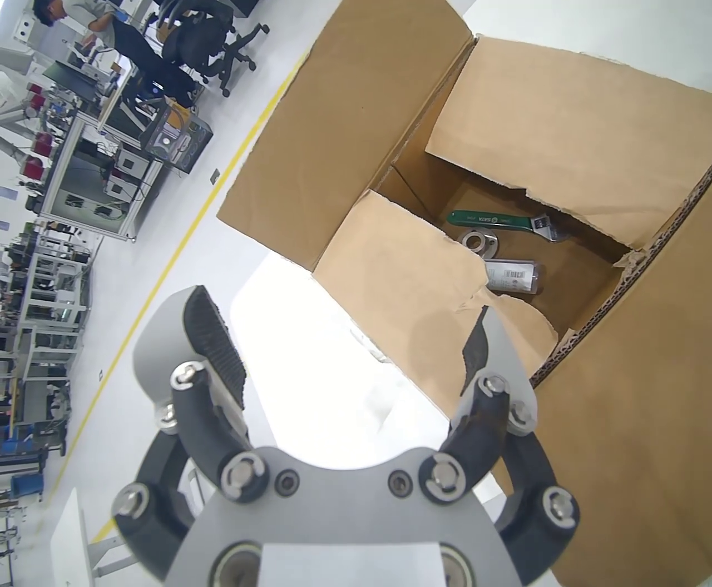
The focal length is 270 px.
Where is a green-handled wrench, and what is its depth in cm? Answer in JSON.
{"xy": [540, 225], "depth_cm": 31.2}
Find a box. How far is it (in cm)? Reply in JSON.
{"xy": [340, 186], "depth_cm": 29.3}
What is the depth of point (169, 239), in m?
2.415
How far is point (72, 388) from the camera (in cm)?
349.8
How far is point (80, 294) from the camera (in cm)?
362.7
